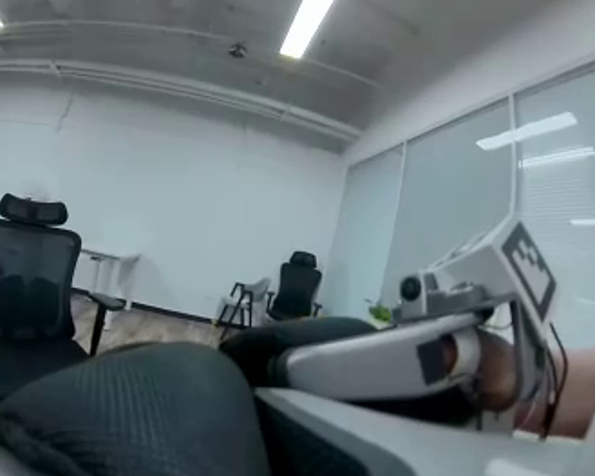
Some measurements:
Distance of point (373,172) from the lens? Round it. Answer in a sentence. As far as I can tell, point (373,172) is 3.1 metres from the camera.
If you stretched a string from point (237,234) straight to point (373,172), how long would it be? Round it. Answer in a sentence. The actual distance between point (237,234) and point (373,172) is close to 1.8 metres.
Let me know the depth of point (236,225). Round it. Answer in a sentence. The camera depth at point (236,225) is 3.4 metres.
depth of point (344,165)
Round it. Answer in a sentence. Point (344,165) has a depth from the camera of 3.8 metres.
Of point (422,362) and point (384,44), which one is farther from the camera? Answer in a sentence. Of point (384,44) and point (422,362), the camera is farther from point (384,44).
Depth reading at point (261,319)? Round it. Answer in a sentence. As far as I can tell, point (261,319) is 3.4 metres from the camera.
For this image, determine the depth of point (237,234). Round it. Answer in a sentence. The camera is separated from point (237,234) by 3.4 metres.
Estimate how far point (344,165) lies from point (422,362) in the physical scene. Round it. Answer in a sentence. The estimated distance from point (344,165) to point (422,362) is 3.9 metres.
